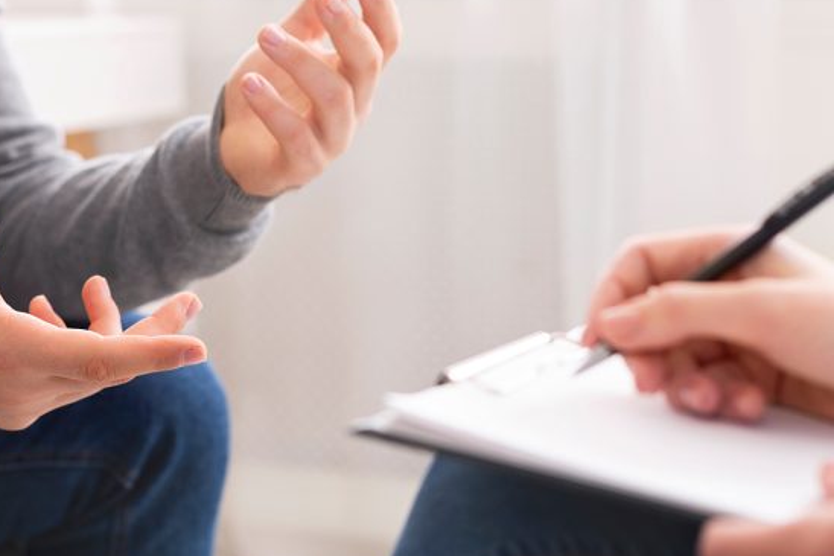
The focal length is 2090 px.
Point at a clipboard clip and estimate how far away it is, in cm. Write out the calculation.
Pixel: (519, 363)
Opposite edges: (439, 383), (585, 348)
Apparent span = sqrt((585 - 439)**2 + (383 - 348)**2) = 150 px
Real span ~ 9.5 cm
Depth = focal length * real span / apparent span = 2090 * 9.5 / 150 = 132.4 cm
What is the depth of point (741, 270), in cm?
134.3
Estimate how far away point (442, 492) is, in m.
1.264
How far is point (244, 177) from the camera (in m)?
1.717
